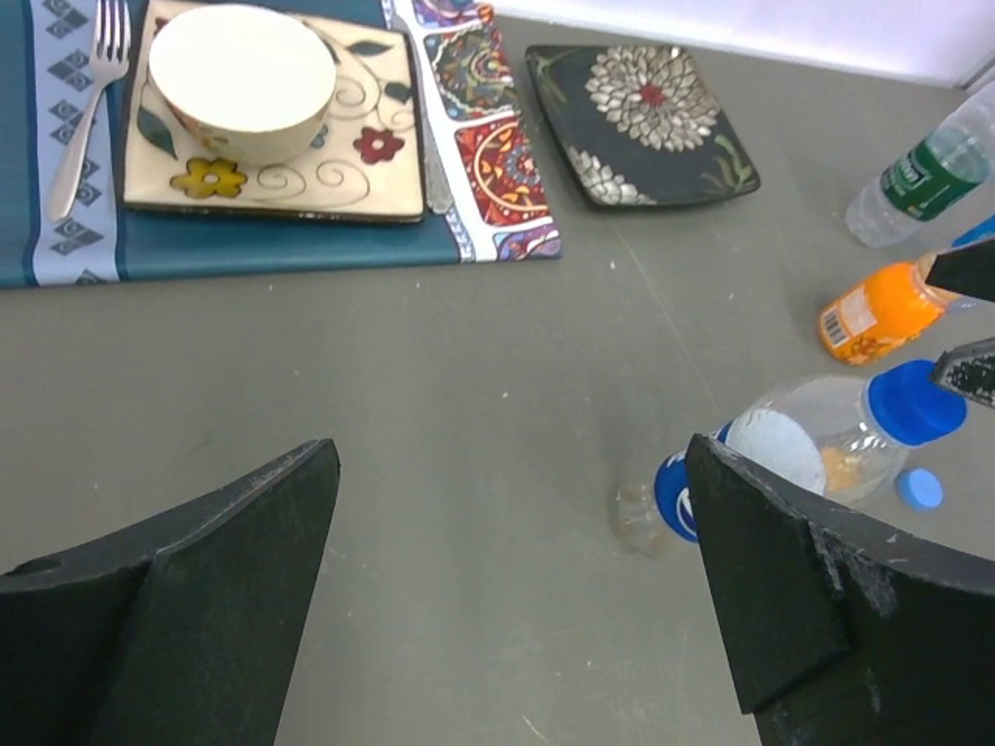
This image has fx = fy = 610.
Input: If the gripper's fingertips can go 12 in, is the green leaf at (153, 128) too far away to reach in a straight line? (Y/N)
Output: Y.
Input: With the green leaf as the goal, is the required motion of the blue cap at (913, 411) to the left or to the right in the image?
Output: Left.
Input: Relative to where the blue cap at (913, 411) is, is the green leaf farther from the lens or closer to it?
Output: Farther.
